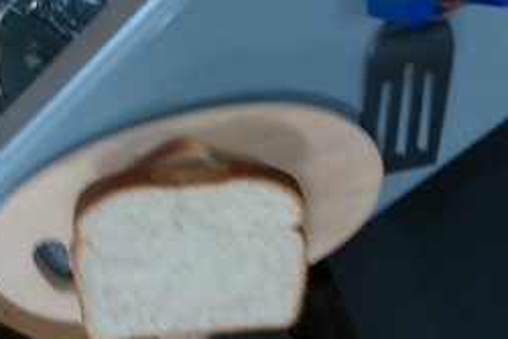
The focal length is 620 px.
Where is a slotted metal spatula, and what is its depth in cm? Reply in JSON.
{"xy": [409, 57], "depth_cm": 29.3}
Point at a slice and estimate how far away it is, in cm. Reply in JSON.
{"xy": [189, 248], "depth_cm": 27.0}
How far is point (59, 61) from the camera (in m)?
0.297
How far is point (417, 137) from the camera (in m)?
0.325
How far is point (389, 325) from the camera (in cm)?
49.5
